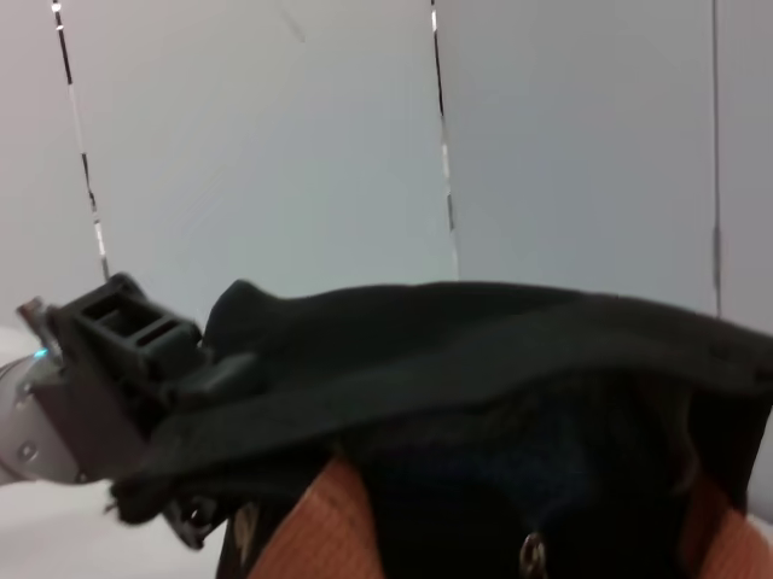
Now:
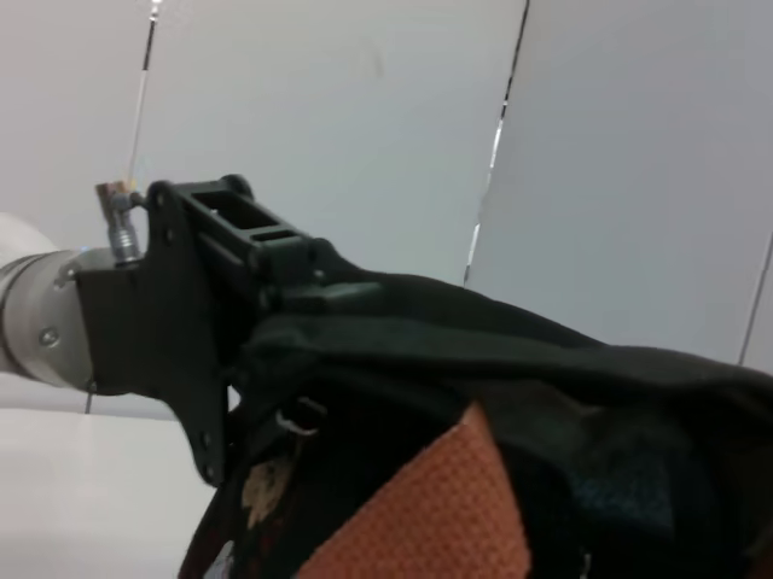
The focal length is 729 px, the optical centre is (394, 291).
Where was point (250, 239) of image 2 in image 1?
[135, 345]
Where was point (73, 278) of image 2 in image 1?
[30, 392]
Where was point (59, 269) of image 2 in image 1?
[16, 387]
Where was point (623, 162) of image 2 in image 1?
[556, 54]
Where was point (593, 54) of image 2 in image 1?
out of view
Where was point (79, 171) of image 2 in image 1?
[49, 236]
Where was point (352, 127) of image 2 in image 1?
[289, 103]
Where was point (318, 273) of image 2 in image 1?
[208, 351]
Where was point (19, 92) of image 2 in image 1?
out of view
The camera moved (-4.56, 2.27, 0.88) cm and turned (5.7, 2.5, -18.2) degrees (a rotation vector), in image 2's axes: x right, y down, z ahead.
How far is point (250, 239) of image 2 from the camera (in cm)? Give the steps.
Same point in image 1: (135, 345)
Lens distortion: small
Corrected for the turn = (135, 345) rotated by (-5.7, -2.5, 18.2) degrees = (82, 328)
Parallax in x = 82 − 250 = -168 px
Pixels from centre = 82 − 394 = -312 px
Depth = (focal length × move right − pixels from centre × move ahead) ÷ parallax = (729 × (-4.56) − (-312) × 0.88) ÷ (-168) = (-3324.24 − (-274.56)) ÷ (-168) = -3049.68 ÷ (-168) = 18.2 cm
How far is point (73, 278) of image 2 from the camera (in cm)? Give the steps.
Same point in image 1: (30, 392)
Lens distortion: small
Corrected for the turn = (30, 392) rotated by (-5.7, -2.5, 18.2) degrees = (-40, 340)
Parallax in x = -40 − 73 = -113 px
Pixels from centre = -40 − 394 = -434 px
Depth = (focal length × move right − pixels from centre × move ahead) ÷ parallax = (729 × (-4.56) − (-434) × 0.88) ÷ (-113) = (-3324.24 − (-381.92)) ÷ (-113) = -2942.32 ÷ (-113) = 26.0 cm
